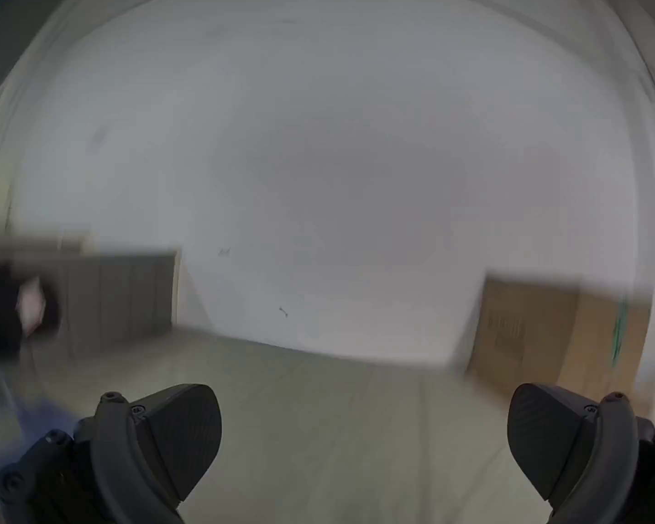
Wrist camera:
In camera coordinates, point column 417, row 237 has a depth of 1082 mm.
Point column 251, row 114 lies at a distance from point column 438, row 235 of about 1113 mm.
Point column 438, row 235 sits 1068 mm from the camera.
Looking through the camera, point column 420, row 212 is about 1076 mm away.
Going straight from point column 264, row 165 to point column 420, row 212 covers 760 mm.
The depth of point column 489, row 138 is 1003 mm.
